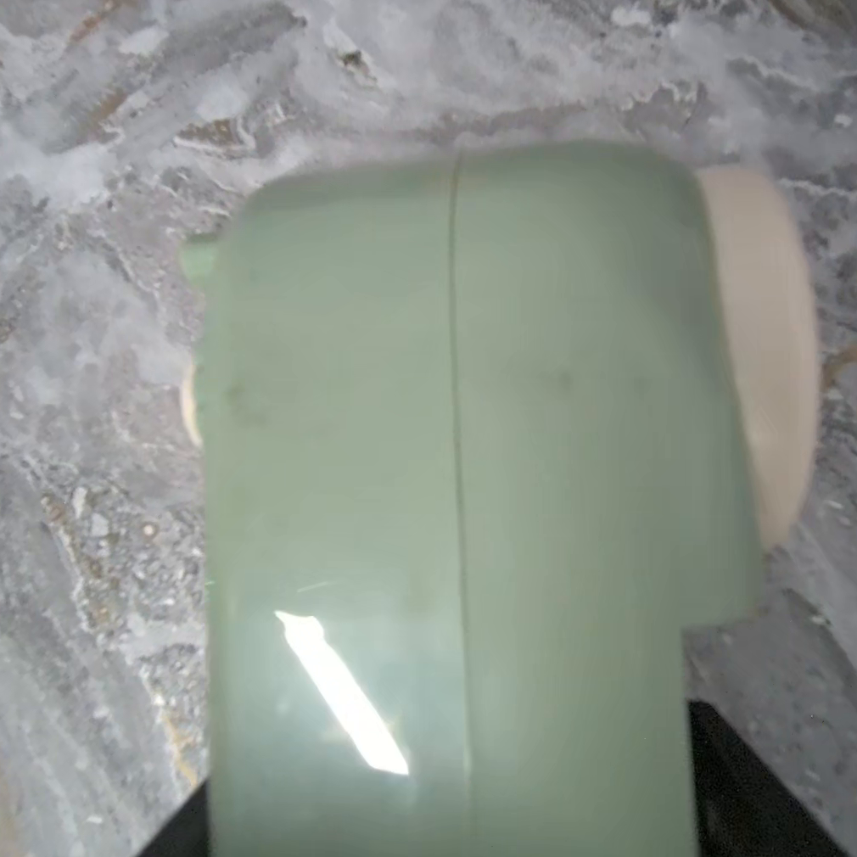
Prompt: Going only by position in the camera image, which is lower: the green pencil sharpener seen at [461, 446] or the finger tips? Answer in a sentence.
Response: In the camera image, the finger tips appear lower than the green pencil sharpener seen at [461, 446].

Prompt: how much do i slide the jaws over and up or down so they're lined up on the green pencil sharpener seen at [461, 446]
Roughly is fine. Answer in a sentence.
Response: In the wrist camera view, aligning the jaws with the green pencil sharpener seen at [461, 446] takes a move of 0 cm to the left and 6 cm up.

